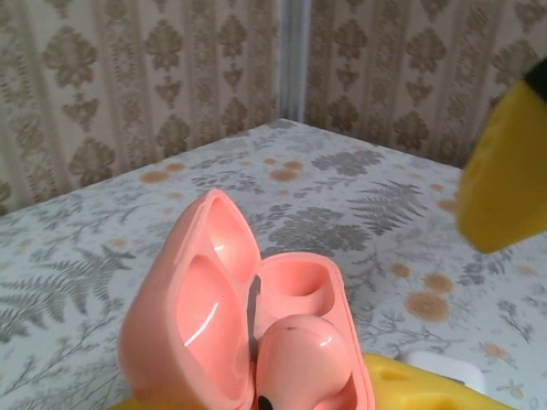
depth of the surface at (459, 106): 68.8cm
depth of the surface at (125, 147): 63.0cm
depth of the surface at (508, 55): 61.5cm
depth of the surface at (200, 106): 72.1cm
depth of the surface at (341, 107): 83.4cm
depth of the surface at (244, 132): 79.3cm
